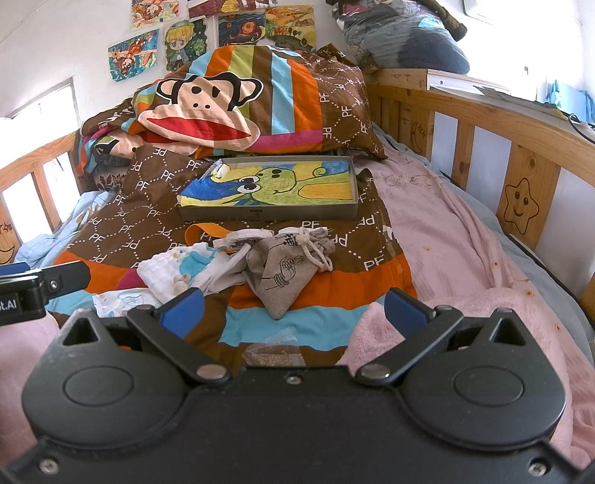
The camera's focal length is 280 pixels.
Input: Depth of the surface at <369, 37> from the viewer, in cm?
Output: 96.6 centimeters
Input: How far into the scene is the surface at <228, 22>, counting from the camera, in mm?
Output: 1246 millimeters
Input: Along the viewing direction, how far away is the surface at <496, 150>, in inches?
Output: 18.4 inches
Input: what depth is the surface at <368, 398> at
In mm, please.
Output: 47 millimeters
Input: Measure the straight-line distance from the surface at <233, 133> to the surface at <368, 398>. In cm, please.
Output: 75.6 centimeters
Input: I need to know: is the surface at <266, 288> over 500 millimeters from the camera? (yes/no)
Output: No
